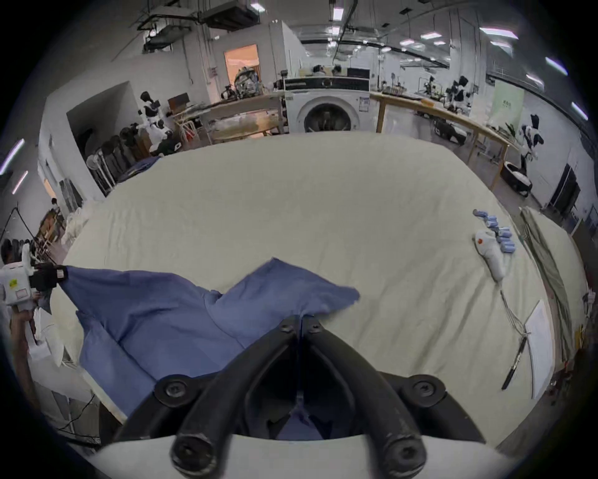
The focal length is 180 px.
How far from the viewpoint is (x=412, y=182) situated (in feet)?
1.408

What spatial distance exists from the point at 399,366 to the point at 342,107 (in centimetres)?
137.2

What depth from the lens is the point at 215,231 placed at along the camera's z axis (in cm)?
37.0

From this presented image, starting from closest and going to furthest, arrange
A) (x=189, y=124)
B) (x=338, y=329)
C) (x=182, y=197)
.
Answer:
(x=338, y=329) → (x=182, y=197) → (x=189, y=124)

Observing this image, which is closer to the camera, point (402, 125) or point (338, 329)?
point (338, 329)

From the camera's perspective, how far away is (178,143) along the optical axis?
275.8 centimetres

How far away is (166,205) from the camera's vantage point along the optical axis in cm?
46.5

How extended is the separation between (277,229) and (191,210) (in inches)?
10.71

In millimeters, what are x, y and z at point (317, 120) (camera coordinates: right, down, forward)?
(138, -879, 1113)

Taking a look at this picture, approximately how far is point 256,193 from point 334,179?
21.0cm

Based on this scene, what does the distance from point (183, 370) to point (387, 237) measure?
388 millimetres

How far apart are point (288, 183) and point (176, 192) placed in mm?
402

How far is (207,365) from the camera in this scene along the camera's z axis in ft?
0.491

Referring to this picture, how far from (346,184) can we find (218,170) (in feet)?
1.479

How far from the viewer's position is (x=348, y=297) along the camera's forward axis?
0.800 ft

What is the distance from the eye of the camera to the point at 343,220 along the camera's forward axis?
356mm

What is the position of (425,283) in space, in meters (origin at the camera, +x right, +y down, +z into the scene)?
(0.217, 0.075, 0.248)

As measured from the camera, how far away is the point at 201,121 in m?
1.261

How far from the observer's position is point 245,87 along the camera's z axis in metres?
1.056

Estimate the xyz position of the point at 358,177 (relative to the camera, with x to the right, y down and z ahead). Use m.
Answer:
(0.165, -0.171, 0.454)

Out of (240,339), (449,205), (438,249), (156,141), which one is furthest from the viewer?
(156,141)

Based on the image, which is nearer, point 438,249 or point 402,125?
point 438,249

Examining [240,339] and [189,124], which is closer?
[240,339]
